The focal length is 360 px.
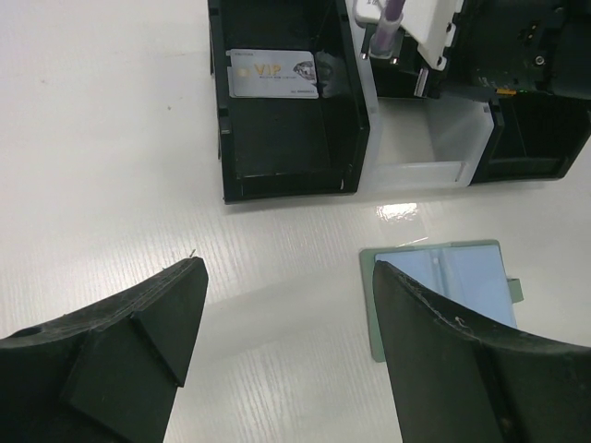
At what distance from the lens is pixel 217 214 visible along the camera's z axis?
0.33 metres

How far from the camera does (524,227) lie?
15.49 inches

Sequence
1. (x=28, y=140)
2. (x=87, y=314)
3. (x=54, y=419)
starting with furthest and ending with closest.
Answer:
(x=28, y=140), (x=87, y=314), (x=54, y=419)

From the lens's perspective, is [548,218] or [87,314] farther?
[548,218]

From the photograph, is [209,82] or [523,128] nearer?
[209,82]

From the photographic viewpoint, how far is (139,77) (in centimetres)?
35.1

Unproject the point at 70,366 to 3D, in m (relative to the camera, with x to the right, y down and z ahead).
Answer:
(-0.040, 0.026, 0.063)

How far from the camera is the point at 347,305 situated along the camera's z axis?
33.5 centimetres

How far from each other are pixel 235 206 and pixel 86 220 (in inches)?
5.00

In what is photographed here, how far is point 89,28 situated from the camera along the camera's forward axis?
35.2 cm

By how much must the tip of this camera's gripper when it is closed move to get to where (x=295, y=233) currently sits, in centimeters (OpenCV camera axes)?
(0.3, -0.4, 19.0)

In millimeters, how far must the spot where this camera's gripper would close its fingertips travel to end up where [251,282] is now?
180

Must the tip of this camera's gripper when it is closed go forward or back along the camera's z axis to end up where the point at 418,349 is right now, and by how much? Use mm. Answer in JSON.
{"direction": "back", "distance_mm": 60}

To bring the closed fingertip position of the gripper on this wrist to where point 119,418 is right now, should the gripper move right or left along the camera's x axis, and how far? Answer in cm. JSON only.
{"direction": "left", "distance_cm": 3.5}

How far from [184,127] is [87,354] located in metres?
0.31

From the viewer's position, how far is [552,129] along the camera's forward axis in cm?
37.4

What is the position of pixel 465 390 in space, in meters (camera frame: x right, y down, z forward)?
(0.030, 0.031, 0.064)

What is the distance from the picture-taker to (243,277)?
322 mm

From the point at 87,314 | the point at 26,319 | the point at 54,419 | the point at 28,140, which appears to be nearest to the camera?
the point at 54,419

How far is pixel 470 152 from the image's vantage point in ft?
1.09

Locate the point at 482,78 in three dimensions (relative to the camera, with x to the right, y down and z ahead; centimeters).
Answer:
(12.3, -9.3, 23.6)

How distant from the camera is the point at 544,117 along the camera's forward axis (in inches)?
15.09

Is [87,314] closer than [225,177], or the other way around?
[87,314]

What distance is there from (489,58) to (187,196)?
0.842 feet

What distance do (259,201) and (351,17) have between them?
183mm

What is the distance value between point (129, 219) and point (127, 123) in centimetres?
9.3

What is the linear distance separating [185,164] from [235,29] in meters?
0.16
